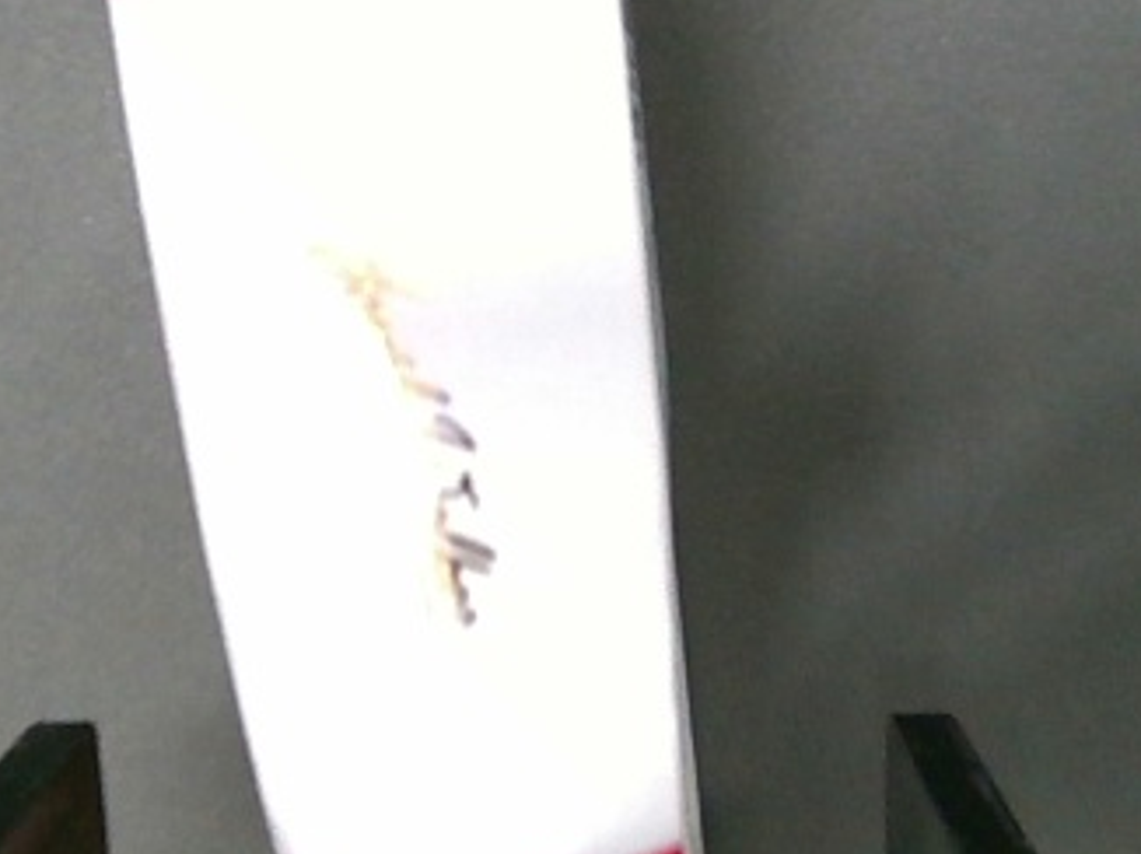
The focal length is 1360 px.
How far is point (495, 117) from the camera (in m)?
0.102
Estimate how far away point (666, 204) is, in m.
0.190
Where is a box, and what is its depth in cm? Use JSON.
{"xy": [407, 411], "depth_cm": 10.3}
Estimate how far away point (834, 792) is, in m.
0.199
